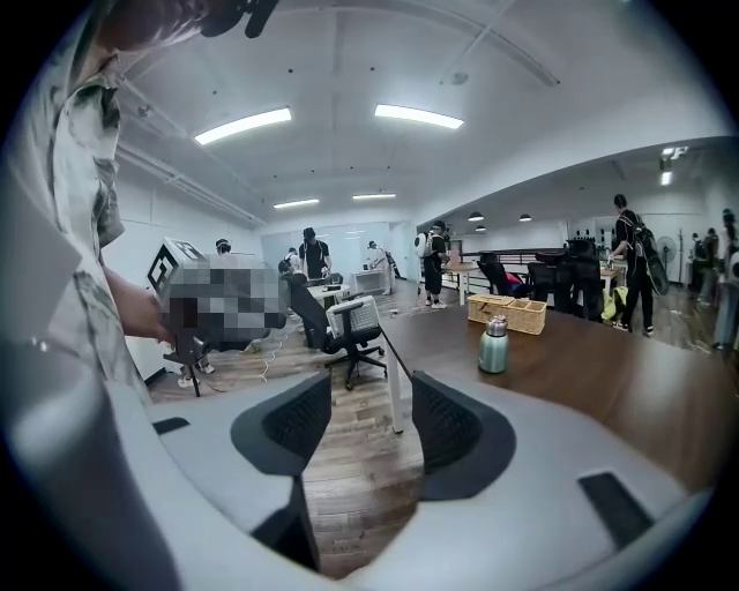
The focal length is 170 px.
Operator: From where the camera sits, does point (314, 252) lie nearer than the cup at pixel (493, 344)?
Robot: no
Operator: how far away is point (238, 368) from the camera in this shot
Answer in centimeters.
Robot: 189.5cm
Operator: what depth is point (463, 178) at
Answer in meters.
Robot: 3.603m
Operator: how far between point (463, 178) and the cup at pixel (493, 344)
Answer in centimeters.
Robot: 479.9cm
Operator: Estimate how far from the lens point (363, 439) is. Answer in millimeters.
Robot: 978mm
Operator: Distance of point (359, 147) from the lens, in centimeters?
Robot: 367.2cm
